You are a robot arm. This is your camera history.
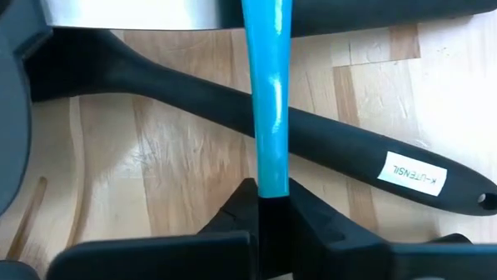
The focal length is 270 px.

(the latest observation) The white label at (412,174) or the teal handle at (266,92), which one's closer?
the teal handle
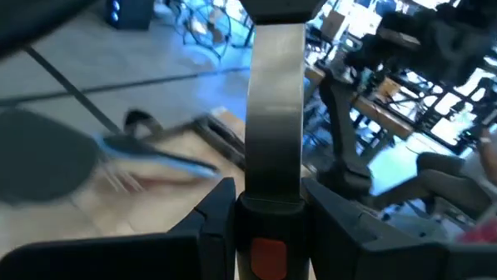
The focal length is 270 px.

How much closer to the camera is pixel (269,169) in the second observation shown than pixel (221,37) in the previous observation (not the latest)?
1.4 inches
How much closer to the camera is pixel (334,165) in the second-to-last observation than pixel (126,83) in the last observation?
87.3 inches
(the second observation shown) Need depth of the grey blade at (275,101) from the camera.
about 3.2 inches
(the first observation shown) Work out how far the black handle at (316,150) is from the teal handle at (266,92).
about 1.6 inches
